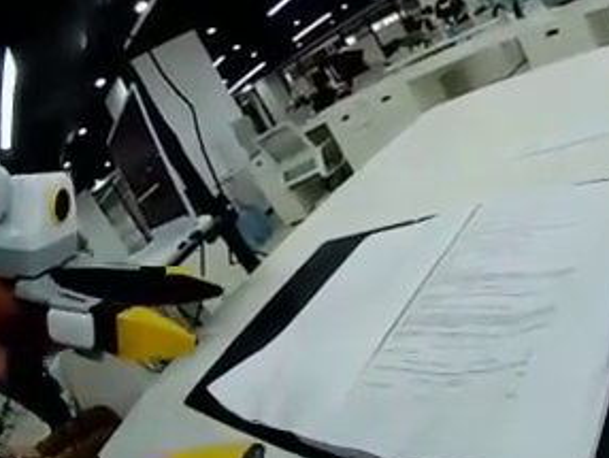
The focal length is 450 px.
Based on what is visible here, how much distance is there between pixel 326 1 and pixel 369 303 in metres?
6.106

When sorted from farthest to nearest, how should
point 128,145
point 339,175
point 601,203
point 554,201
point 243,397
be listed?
point 339,175, point 128,145, point 243,397, point 554,201, point 601,203

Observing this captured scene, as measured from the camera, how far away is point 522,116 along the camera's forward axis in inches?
26.88

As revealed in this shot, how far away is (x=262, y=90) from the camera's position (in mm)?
5839

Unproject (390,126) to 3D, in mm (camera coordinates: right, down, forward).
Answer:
(531, -659, 2809)

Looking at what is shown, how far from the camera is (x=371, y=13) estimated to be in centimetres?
574.5

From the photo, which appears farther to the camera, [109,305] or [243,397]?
[243,397]

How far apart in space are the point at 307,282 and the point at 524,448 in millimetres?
427

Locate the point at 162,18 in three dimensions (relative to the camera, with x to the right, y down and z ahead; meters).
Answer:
(-1.785, -2.351, 4.628)

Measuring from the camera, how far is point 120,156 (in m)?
0.876

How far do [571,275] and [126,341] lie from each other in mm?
290

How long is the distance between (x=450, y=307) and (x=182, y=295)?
0.210 meters

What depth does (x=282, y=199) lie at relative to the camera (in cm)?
387.5

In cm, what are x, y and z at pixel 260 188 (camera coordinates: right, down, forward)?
(-39.4, -35.3, 397.5)

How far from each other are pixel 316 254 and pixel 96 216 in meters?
5.656

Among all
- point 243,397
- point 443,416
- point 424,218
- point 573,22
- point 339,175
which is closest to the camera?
point 443,416

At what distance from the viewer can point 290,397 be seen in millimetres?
361

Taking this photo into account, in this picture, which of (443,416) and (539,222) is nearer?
(443,416)

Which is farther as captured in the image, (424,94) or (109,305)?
(424,94)

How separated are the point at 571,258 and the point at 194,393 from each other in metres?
0.445

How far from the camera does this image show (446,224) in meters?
0.468

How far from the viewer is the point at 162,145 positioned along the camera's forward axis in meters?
0.673

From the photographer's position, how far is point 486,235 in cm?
38.8
